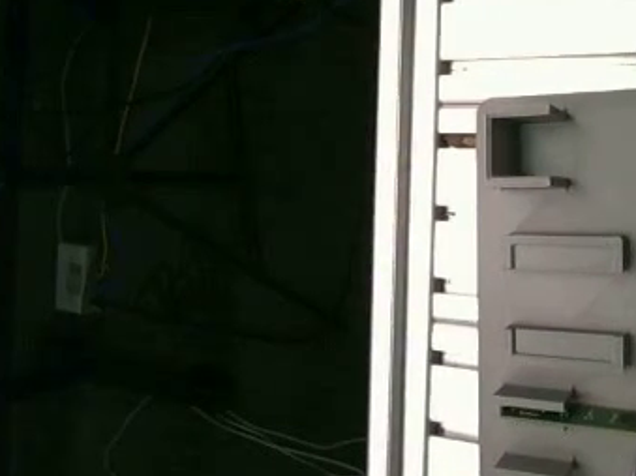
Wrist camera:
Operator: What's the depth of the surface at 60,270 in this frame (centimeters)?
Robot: 158.2
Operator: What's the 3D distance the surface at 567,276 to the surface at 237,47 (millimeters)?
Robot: 1092
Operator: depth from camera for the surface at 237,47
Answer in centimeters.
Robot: 134.5
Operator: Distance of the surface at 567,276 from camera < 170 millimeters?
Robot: no
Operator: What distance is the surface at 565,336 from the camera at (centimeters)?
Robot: 34.7
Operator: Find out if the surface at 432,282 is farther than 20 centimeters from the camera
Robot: yes
